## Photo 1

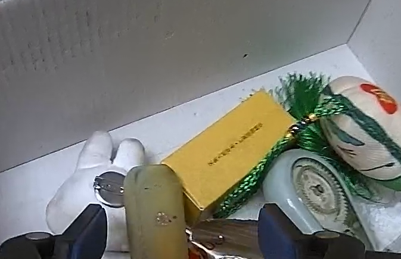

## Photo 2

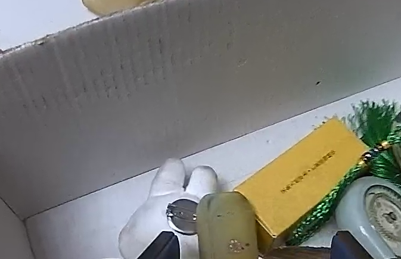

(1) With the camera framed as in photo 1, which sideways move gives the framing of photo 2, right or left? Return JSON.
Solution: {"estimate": "left"}
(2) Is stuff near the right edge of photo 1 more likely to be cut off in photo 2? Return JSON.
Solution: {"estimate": "yes"}
